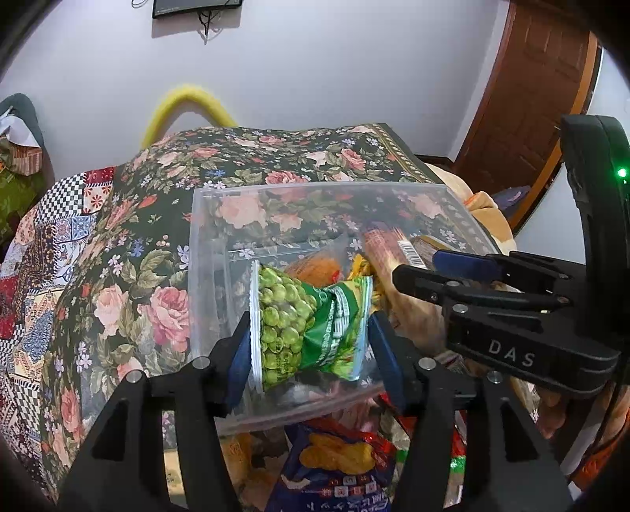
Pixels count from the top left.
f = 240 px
### From the camera, how far is the spot at pixel (251,143)? Answer in a sentence.
Along the camera's viewing axis, the spot at pixel (251,143) is 463 mm out.

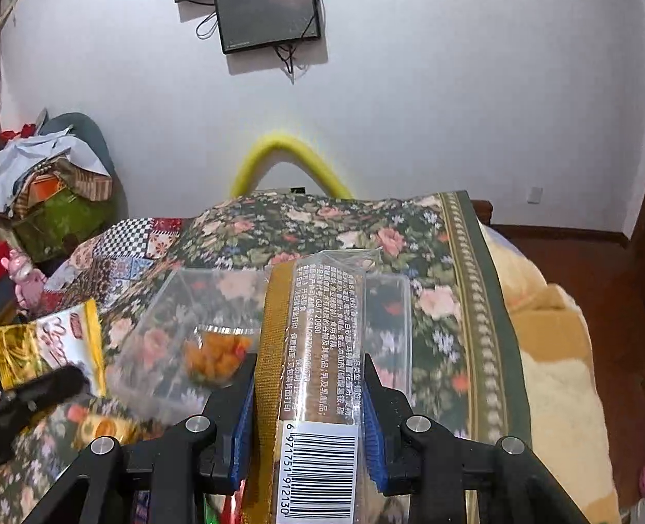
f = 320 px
### From the camera, how far is the spot at pixel (172,83)? Answer in a sentence.
Along the camera's viewing axis, the spot at pixel (172,83) is 1155 mm out.

